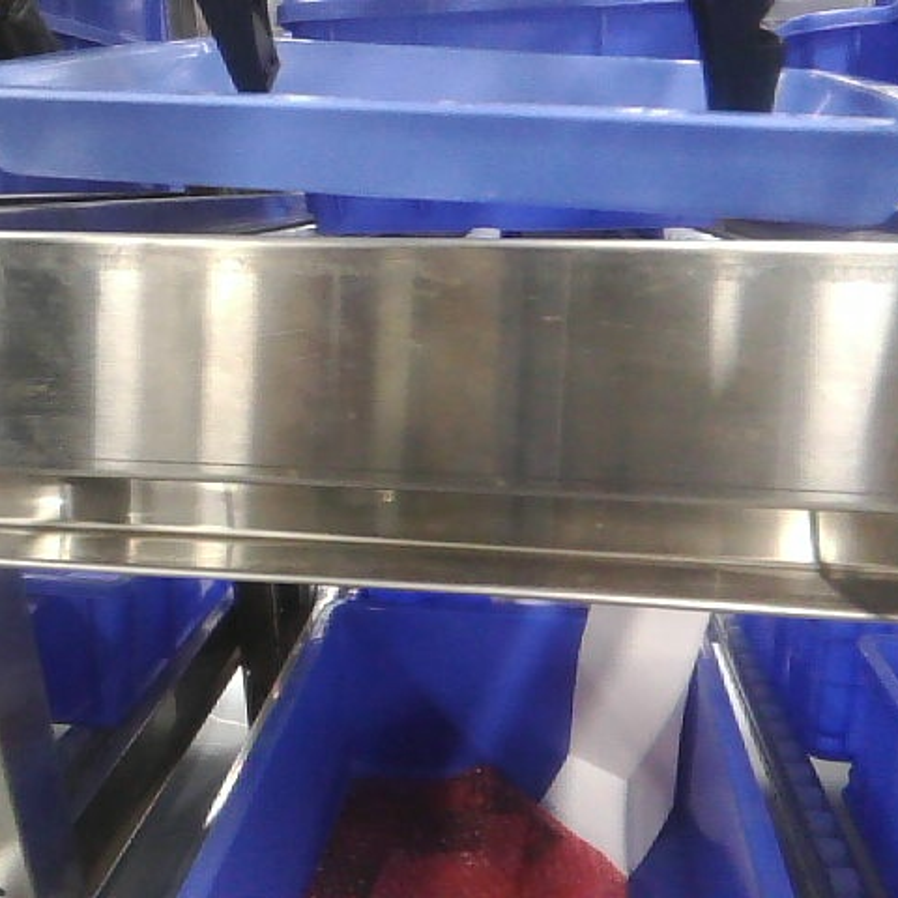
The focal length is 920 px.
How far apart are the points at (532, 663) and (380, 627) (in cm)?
14.7
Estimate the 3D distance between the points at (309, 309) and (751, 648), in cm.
104.3
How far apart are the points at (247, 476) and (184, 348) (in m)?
0.039
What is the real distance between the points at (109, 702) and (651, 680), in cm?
55.8
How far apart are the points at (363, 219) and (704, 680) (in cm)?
46.6
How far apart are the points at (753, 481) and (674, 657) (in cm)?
58.9
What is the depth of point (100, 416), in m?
0.261
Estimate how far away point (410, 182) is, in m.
0.280
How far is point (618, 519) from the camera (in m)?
0.281
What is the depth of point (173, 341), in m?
0.254
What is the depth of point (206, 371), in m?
0.255
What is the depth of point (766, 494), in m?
0.242
